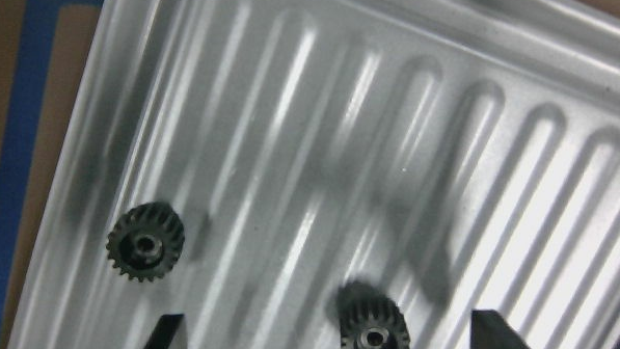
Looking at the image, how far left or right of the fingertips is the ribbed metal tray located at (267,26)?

left by 0.019 m

